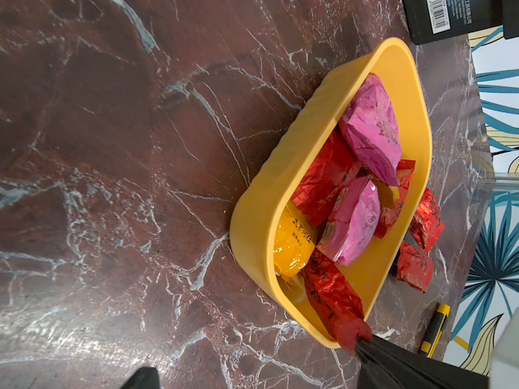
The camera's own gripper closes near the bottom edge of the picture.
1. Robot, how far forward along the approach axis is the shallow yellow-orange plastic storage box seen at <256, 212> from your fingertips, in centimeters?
12 centimeters
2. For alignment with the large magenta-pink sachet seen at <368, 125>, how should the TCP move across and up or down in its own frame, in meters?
right by 0.07 meters and up by 0.05 meters
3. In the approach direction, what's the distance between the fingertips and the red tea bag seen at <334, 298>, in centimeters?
11 centimeters
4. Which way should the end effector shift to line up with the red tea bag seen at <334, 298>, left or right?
right
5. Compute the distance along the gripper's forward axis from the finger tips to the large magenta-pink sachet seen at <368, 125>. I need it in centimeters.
14 centimeters
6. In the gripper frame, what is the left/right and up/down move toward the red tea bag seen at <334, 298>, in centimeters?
right by 6 centimeters and down by 7 centimeters
